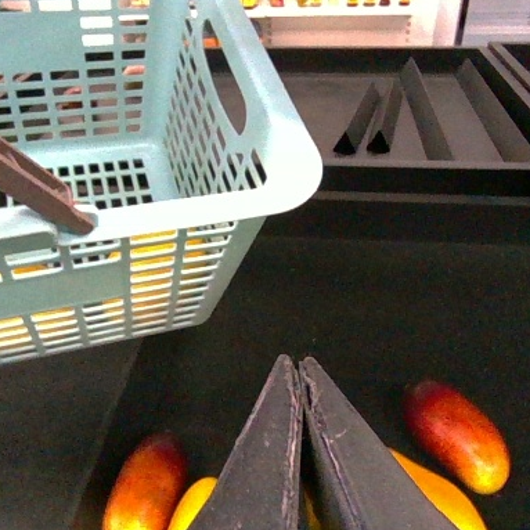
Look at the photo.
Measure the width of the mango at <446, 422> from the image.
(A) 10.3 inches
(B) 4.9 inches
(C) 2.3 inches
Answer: C
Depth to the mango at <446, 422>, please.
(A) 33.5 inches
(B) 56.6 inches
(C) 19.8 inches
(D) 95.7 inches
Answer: C
